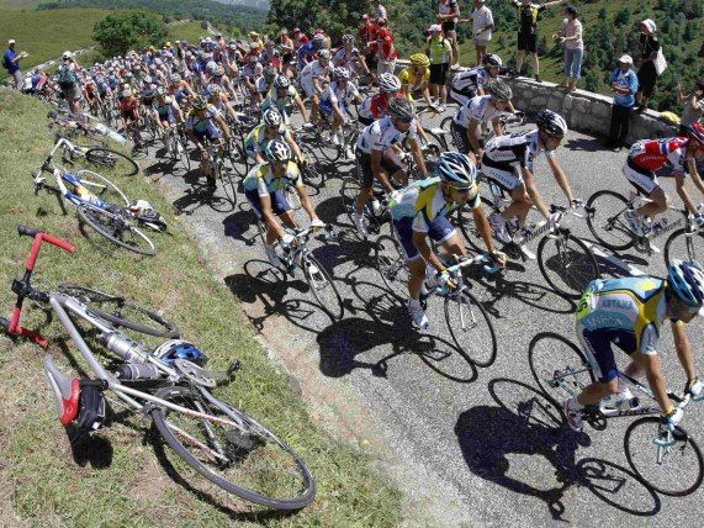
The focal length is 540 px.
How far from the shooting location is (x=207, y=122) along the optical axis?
12.6m

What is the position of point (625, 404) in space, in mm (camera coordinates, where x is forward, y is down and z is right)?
(5454, 1423, 2785)

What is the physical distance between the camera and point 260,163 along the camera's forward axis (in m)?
9.00

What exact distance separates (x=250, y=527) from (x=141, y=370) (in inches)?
69.7

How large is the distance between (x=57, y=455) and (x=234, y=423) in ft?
5.39

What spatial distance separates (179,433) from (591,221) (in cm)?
774

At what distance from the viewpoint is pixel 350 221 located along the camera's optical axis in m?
10.9

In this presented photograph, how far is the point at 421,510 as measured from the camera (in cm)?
548

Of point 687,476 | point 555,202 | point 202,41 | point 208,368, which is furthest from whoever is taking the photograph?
point 202,41

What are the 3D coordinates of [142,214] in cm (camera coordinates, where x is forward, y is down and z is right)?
(991, -90, -379)

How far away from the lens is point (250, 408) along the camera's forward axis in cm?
621

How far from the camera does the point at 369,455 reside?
19.9 feet

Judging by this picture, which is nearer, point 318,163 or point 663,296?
point 663,296

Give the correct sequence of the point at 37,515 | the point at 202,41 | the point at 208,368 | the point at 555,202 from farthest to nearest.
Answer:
the point at 202,41 → the point at 555,202 → the point at 208,368 → the point at 37,515

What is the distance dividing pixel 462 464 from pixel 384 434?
0.97 m

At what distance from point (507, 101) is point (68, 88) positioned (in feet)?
51.2

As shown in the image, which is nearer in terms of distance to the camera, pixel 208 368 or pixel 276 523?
pixel 276 523

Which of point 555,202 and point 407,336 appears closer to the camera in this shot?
point 407,336

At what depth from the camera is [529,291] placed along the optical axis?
330 inches

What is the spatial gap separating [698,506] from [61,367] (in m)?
6.84

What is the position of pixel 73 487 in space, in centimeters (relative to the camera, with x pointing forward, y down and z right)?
(485, 197, -246)

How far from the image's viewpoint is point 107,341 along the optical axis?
5.75 m

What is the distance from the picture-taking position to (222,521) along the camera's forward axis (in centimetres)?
490
